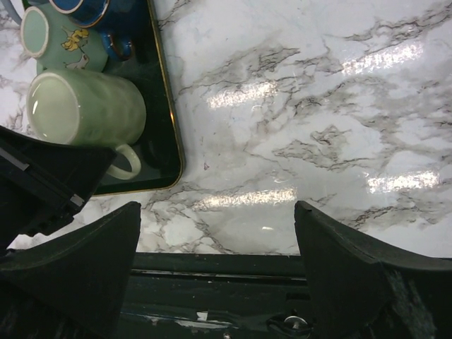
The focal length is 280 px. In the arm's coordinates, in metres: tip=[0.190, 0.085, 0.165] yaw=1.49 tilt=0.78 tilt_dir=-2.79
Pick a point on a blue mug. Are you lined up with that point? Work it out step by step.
Blue mug: pixel (121, 20)
Spot straight below the gripper: (278, 165)
Offset right in the picture ≈ -0.149 m
Offset up in the picture ≈ 0.145 m
Picture right, in the arm's axes = (cos(yaw), sin(yaw)) = (cos(1.49), sin(1.49)) = (0.081, 0.997)
Picture up, in the arm's axes = (-sin(yaw), cos(yaw)) = (-0.997, 0.081)
Move = offset right × picture right + offset up × picture up = -0.149 × (0.081, 0.997) + 0.145 × (-0.997, 0.081) = (-0.157, -0.137) m
Target = tip + move = (0.190, 0.085) + (-0.157, -0.137) = (0.033, -0.052) m
Length of the move = √((-0.157)² + (-0.137)²) = 0.208 m
Lined up (within 0.02 m)? 0.208 ≥ 0.02, so no
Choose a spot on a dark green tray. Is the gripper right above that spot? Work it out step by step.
Dark green tray: pixel (159, 151)
Spot straight below the gripper: (278, 165)
Offset right in the picture ≈ -0.145 m
Offset up in the picture ≈ 0.010 m
Picture right, in the arm's axes = (cos(yaw), sin(yaw)) = (cos(1.49), sin(1.49)) = (0.081, 0.997)
Picture up, in the arm's axes = (-sin(yaw), cos(yaw)) = (-0.997, 0.081)
Move = offset right × picture right + offset up × picture up = -0.145 × (0.081, 0.997) + 0.010 × (-0.997, 0.081) = (-0.022, -0.144) m
Target = tip + move = (0.190, 0.085) + (-0.022, -0.144) = (0.168, -0.059) m
Length of the move = √((-0.022)² + (-0.144)²) = 0.146 m
Lined up (within 0.02 m)? 0.146 ≥ 0.02, so no
